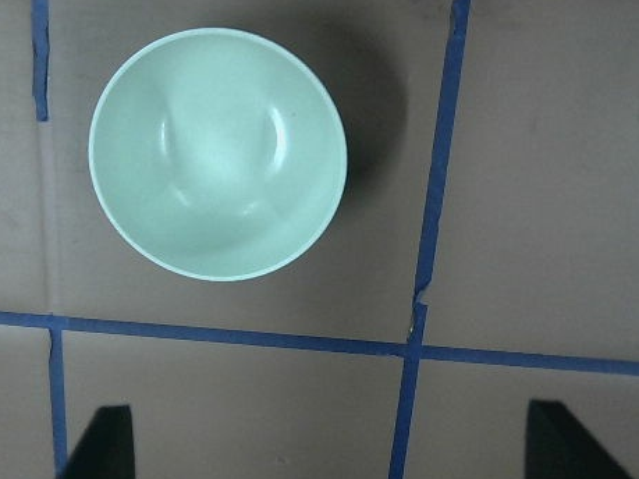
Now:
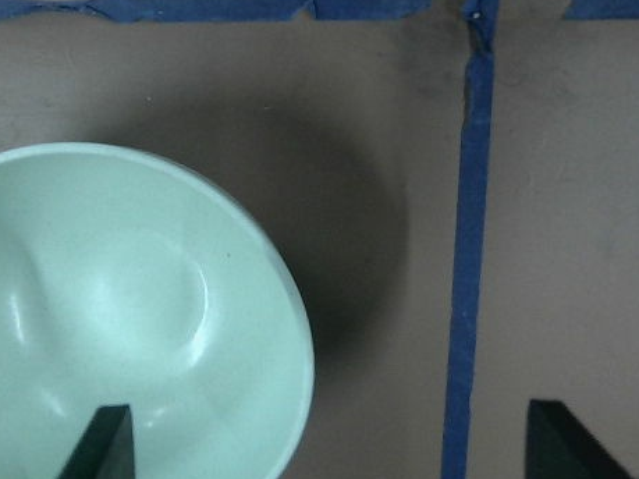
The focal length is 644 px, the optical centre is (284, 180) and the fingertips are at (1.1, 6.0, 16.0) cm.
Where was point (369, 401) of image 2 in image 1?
[373, 219]
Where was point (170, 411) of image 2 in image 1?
[250, 213]
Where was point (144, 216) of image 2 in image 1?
[245, 82]
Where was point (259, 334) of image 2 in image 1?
[311, 161]
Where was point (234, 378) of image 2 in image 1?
[291, 193]
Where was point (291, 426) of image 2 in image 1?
[326, 214]
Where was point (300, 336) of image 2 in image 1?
[338, 161]
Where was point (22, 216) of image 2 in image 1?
[170, 79]
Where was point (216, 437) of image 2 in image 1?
[277, 227]
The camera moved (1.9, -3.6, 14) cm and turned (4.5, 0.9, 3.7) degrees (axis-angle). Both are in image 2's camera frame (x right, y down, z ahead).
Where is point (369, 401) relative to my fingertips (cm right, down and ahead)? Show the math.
In image 1: (373, 219)
Lens distortion: small
Without the rotation = (373, 219) rotated by (-4.5, -0.9, -3.7) degrees = (367, 264)
Disparity in y = 264 - 401 = -137 px
Pixels from centre = 264 - 180 = 84 px
Depth = (focal length * move down - pixels from centre * move ahead) / disparity = (644 * (-3.6) - 84 * 14) / (-137) = (-2318.4 - 1176) / (-137) = -3494.4 / (-137) = 25.5 cm
Right of the camera = (x - centre x) * depth / focal length = (369 - 284) * 25.5 / 644 = 3.4 cm
Down from the camera = (y - centre y) * depth / focal length = (401 - 180) * 25.5 / 644 = 8.8 cm
From the fingertips = (right, down, depth) - fingertips = (3.4, 8.8, 25.5) - (1.1, 6.0, 16.0) = (2.3, 2.8, 9.5) cm
Between the fingers? no
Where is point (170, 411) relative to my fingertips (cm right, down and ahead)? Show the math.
In image 1: (250, 213)
Lens distortion: small
Without the rotation = (250, 213) rotated by (-4.5, -0.9, -3.7) degrees = (243, 267)
Disparity in y = 267 - 411 = -144 px
Pixels from centre = 267 - 180 = 87 px
Depth = (focal length * move down - pixels from centre * move ahead) / disparity = (644 * (-3.6) - 87 * 14) / (-144) = (-2318.4 - 1218) / (-144) = -3536.4 / (-144) = 24.6 cm
Right of the camera = (x - centre x) * depth / focal length = (170 - 284) * 24.6 / 644 = -4.4 cm
Down from the camera = (y - centre y) * depth / focal length = (411 - 180) * 24.6 / 644 = 8.8 cm
From the fingertips = (right, down, depth) - fingertips = (-4.4, 8.8, 24.6) - (1.1, 6.0, 16.0) = (-5.5, 2.8, 8.6) cm
Between the fingers? no
